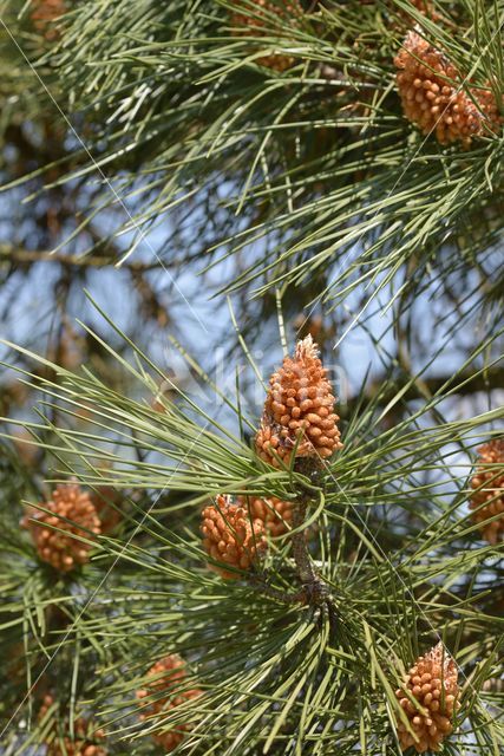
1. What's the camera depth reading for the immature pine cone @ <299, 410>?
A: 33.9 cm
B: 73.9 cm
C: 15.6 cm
B
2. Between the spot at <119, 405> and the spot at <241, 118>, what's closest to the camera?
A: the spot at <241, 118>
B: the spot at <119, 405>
B
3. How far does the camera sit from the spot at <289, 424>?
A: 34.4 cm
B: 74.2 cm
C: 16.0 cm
B
